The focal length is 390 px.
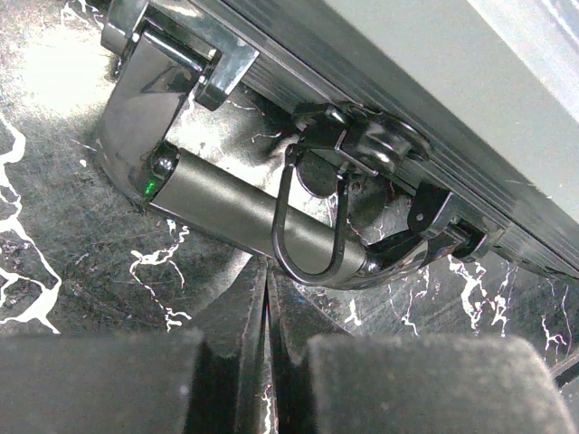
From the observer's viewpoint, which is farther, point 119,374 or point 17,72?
point 17,72

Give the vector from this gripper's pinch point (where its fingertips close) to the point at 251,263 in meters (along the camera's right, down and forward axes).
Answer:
(-0.004, -0.003, -0.014)

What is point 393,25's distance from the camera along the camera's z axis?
70 mm

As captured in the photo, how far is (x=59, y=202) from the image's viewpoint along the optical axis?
0.440ft

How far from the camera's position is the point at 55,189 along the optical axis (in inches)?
5.24

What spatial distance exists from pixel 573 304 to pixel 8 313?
1.127 feet

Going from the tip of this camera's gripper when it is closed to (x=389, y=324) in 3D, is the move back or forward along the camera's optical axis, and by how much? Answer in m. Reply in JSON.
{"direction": "forward", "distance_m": 0.066}

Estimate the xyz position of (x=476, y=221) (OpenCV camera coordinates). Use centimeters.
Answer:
(7.0, 0.2, 15.0)

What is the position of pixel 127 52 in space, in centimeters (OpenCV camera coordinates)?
(-4.2, -4.2, 9.8)

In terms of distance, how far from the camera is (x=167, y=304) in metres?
0.160

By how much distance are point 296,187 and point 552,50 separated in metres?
0.107

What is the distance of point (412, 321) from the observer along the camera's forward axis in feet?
0.730

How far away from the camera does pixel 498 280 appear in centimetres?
24.6

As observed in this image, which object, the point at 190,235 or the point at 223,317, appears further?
the point at 190,235

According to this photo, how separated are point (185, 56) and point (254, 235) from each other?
0.227ft

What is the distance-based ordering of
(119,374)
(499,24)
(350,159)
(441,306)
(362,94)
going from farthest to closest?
1. (441,306)
2. (350,159)
3. (362,94)
4. (499,24)
5. (119,374)

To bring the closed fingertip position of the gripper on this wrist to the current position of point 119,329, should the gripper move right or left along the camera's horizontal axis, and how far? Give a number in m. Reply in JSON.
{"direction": "left", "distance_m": 0.059}

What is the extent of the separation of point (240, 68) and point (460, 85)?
2.09 inches

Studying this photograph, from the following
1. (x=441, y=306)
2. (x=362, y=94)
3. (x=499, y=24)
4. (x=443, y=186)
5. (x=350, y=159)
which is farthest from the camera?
(x=441, y=306)

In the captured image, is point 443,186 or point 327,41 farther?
point 443,186

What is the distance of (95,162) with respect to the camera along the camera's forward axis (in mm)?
137

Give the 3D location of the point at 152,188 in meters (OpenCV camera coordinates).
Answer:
(-0.045, -0.009, 0.127)

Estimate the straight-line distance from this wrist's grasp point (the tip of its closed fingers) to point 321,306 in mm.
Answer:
57

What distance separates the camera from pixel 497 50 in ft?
0.244

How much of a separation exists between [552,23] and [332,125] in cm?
5.6

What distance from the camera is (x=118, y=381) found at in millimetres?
30
